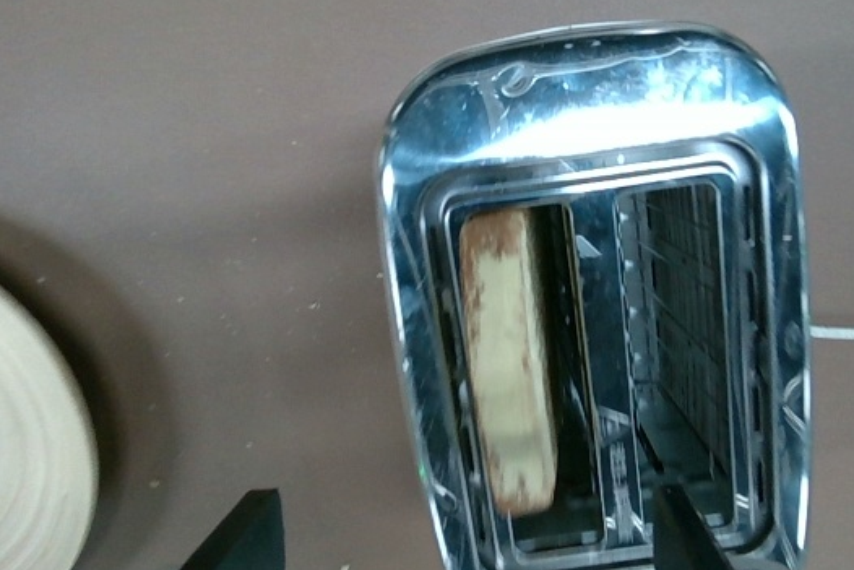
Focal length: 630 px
The gripper must shift which way to line up with the toast @ (510, 358), left or right? -> right
remaining gripper advance to the toast @ (510, 358) (cm)? Digits only. -> 7.0
